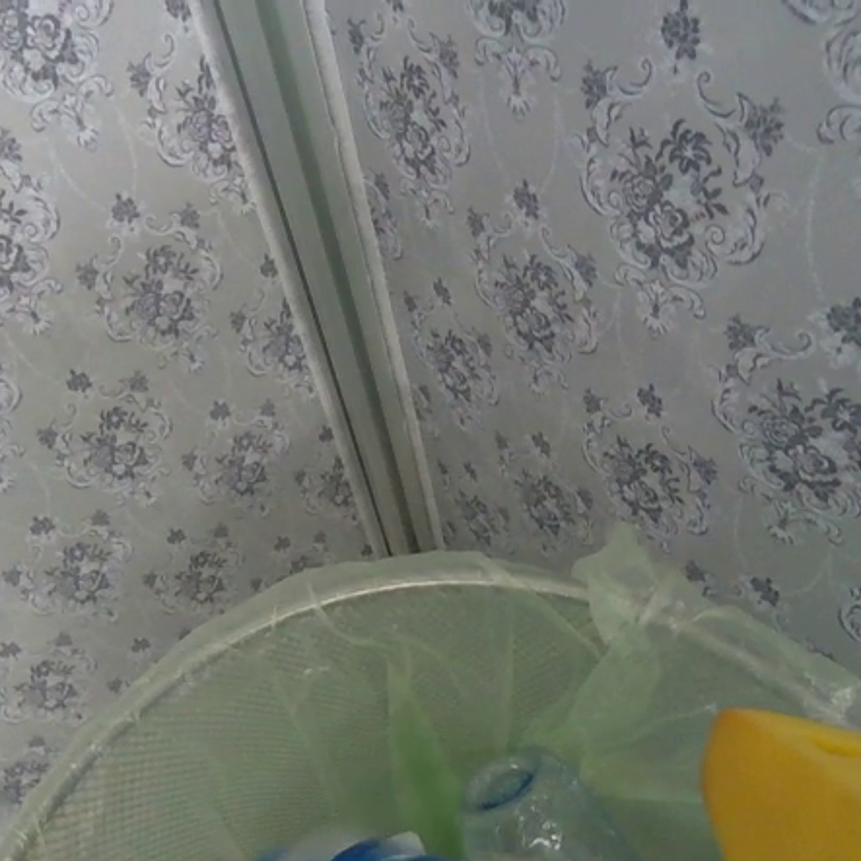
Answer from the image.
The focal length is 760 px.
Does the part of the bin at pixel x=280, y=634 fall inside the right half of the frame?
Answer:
no
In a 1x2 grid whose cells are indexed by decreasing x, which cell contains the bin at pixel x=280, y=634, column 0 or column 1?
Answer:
column 1
